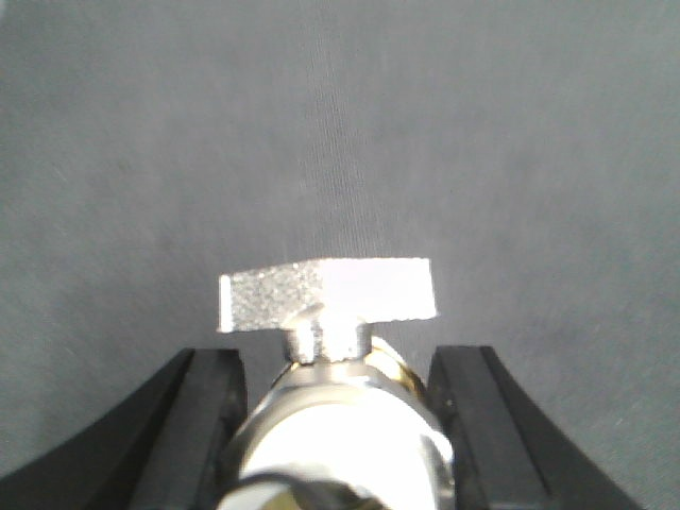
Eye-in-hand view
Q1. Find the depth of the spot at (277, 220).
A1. 35.8 cm

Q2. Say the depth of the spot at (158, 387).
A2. 9.7 cm

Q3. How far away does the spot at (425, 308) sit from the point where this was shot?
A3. 11.4 cm

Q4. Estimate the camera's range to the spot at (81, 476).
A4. 7.3 cm

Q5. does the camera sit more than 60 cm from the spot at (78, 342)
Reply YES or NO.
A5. NO

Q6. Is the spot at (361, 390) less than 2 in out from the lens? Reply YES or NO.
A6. NO

